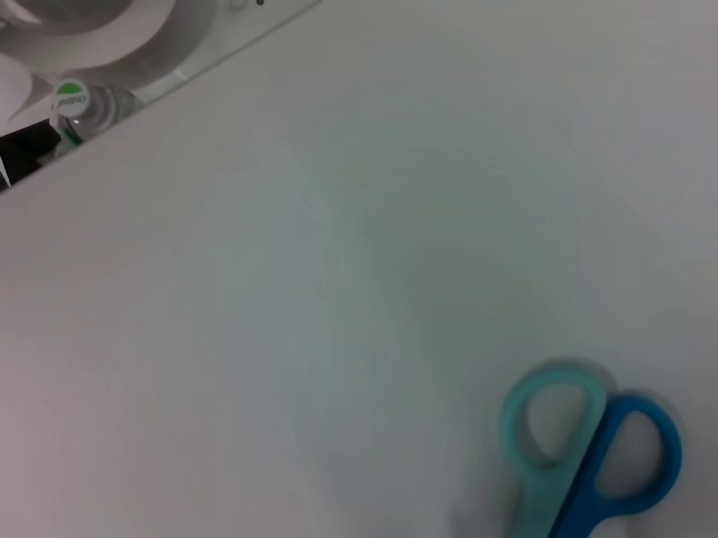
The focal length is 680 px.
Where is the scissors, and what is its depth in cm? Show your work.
Location: (562, 501)
Edges: (504, 452), (681, 452)
Size in the image = 681 - 504 = 177 px
Actual size ≈ 5.1 cm
Depth = focal length * actual size / size in the image = 680 * 5.1 / 177 = 19.6 cm
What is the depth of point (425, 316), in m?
0.204
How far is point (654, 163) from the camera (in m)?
0.200
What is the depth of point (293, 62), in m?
0.205
